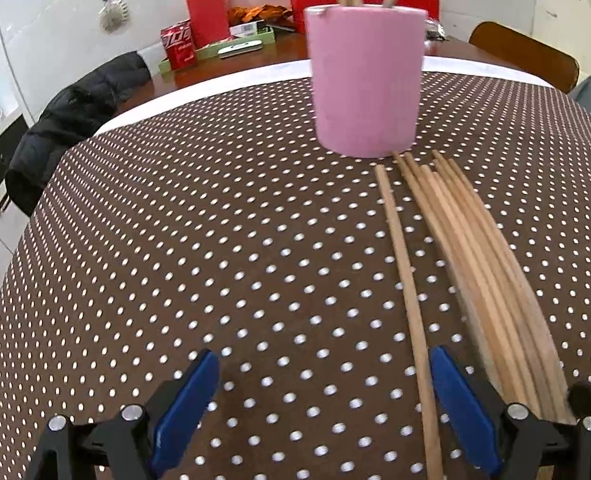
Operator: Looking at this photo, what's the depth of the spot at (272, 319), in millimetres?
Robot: 133 mm.
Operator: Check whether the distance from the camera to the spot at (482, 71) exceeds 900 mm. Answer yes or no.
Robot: No.
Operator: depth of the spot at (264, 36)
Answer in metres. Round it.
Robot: 0.58 m.
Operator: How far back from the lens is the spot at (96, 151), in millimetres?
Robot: 306 mm.
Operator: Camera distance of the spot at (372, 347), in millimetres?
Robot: 117 mm.
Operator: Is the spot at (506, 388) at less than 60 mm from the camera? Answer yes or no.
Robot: No.
